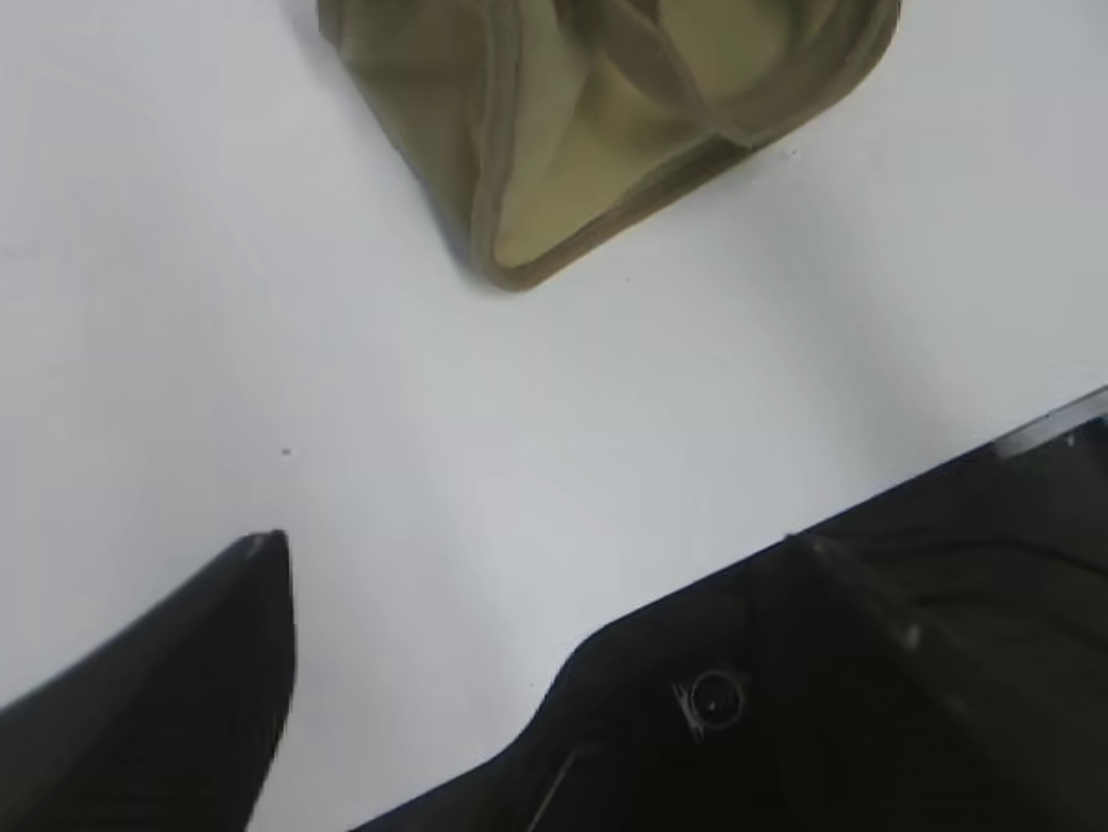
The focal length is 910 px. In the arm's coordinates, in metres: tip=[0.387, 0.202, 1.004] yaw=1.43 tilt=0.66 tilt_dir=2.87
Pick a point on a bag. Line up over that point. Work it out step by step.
Bag: pixel (571, 110)
Going straight down, the gripper lands at: (461, 629)
Offset right in the picture: about 0.032 m
Offset up in the picture: about 0.182 m
Picture right, in the arm's axes = (cos(yaw), sin(yaw)) = (cos(1.43), sin(1.43)) = (0.140, 0.990)
Picture up, in the arm's axes = (-sin(yaw), cos(yaw)) = (-0.990, 0.140)
Move = offset right * picture right + offset up * picture up = 0.032 * (0.140, 0.990) + 0.182 * (-0.990, 0.140) = (-0.176, 0.057) m
New position = tip + move = (0.387, 0.202) + (-0.176, 0.057) = (0.211, 0.259) m
Length of the move = sqrt((-0.176)^2 + 0.057^2) = 0.185 m
Lined up already (within 0.02 m)? 0.185 >= 0.02, so no
